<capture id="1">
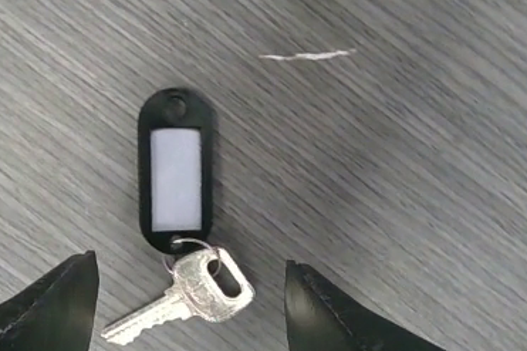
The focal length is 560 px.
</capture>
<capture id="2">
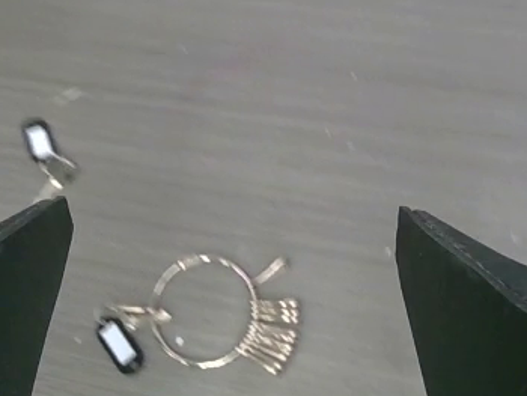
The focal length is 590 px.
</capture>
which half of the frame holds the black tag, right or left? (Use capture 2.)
Left.
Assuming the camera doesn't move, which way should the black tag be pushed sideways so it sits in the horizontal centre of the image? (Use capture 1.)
Right.
